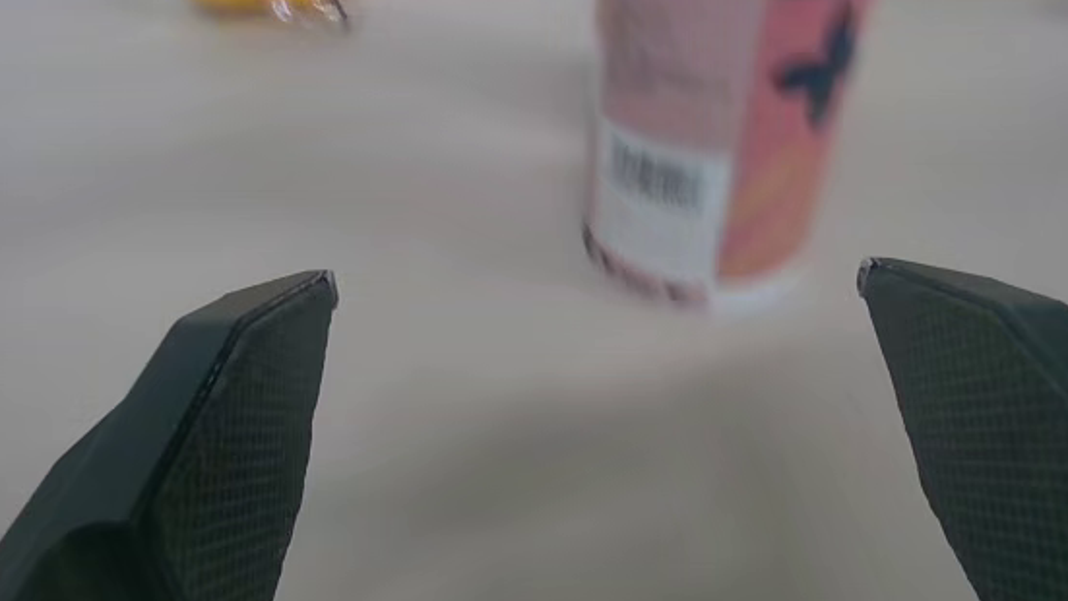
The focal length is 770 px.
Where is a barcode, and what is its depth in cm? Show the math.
Location: (642, 173)
Endpoints: (611, 160), (703, 196)
Apparent size = sqrt((703 - 611)^2 + (196 - 160)^2) = 99 px
Physical size ≈ 2.4 cm
Distance = focal length * physical size / apparent size = 770 * 2.4 / 99 = 18.7 cm
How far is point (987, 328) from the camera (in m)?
0.07
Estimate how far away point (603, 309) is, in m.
0.21
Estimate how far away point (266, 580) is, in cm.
7.7
